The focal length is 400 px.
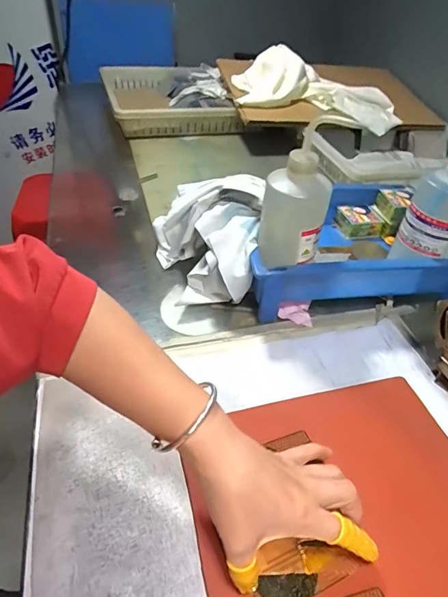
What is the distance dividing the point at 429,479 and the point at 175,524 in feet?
0.74

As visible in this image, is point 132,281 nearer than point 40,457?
No

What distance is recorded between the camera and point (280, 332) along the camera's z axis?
1.607ft

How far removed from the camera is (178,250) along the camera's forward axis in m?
0.58

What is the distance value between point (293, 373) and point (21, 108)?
141.7 centimetres

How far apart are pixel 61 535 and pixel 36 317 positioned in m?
0.18

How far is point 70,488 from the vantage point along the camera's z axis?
1.103 ft

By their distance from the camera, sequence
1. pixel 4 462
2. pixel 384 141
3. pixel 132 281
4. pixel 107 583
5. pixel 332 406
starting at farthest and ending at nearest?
pixel 4 462
pixel 384 141
pixel 132 281
pixel 332 406
pixel 107 583

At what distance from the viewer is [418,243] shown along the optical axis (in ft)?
1.60

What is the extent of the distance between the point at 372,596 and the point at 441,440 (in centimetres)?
16.0

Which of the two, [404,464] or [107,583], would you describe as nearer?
[107,583]

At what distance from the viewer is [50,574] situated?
0.952 feet

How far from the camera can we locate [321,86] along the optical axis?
959 mm

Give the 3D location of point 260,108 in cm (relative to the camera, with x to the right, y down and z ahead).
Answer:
(8.1, -41.8, 87.5)

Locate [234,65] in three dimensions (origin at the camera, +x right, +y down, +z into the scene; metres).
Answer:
(0.027, -0.601, 1.021)

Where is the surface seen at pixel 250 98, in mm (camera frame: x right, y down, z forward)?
(58, -443, 877)

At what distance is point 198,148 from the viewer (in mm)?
932

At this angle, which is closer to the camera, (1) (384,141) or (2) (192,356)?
(2) (192,356)

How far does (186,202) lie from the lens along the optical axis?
0.55 metres

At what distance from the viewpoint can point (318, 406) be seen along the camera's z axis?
409 millimetres

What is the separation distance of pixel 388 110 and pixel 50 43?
3.334ft

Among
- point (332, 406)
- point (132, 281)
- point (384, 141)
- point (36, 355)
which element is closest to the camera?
point (36, 355)

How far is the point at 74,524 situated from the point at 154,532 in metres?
0.06
